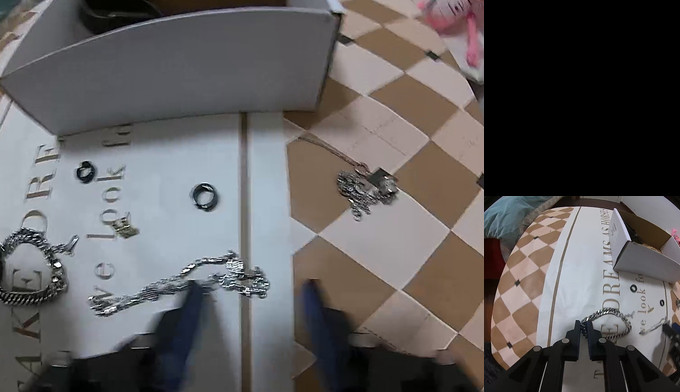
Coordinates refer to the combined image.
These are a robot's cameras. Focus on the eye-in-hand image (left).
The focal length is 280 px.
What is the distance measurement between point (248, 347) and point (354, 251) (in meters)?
0.07

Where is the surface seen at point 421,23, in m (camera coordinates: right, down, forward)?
(0.173, -0.175, 0.195)

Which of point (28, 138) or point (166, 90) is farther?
point (28, 138)

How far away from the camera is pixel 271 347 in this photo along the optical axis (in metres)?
0.12

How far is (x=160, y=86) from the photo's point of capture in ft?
0.44

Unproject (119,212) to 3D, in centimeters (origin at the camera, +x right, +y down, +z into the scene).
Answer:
(-6.7, 0.8, 14.3)

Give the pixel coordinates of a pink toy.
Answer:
[460, 6]

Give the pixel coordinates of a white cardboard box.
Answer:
[181, 67]

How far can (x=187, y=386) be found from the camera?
110 millimetres

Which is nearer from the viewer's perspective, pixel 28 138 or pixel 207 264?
pixel 207 264

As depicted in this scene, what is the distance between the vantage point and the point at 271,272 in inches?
5.01

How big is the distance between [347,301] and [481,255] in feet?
0.31

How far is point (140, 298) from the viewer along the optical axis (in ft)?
0.41

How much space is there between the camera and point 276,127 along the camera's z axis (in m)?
0.15

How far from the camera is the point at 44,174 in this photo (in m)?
0.16

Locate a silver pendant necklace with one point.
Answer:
(367,185)

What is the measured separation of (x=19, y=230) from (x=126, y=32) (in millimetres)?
144

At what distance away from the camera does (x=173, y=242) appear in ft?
0.44

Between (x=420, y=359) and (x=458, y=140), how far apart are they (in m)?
0.15

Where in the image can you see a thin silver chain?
(181,283)
